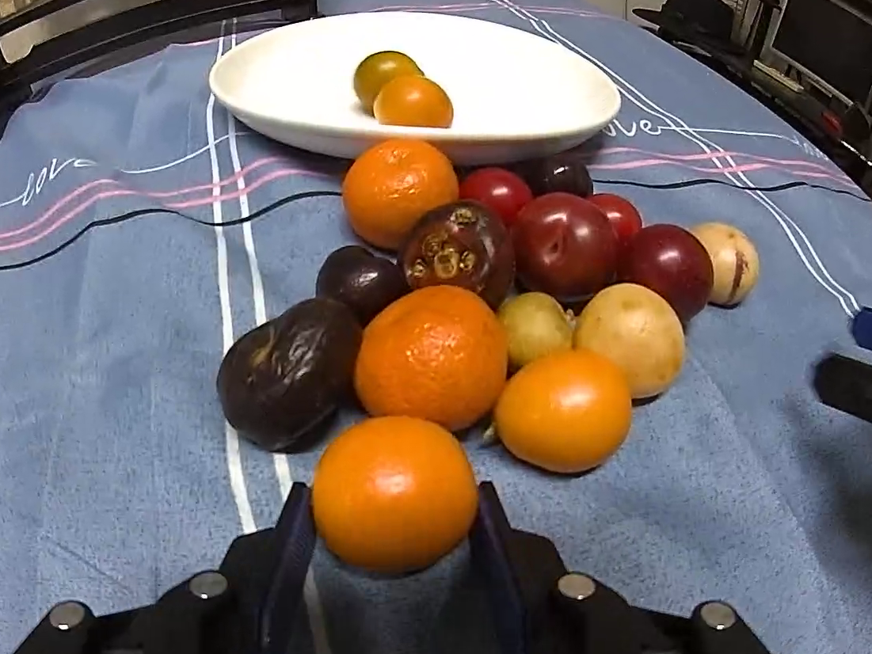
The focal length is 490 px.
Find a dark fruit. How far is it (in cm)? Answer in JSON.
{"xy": [287, 376], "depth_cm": 12.2}
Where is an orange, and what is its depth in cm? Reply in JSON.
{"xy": [392, 490], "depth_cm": 9.7}
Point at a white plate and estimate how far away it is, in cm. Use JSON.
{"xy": [524, 97], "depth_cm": 28.0}
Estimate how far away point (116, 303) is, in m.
0.17
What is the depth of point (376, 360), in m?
0.12
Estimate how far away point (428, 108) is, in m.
0.20
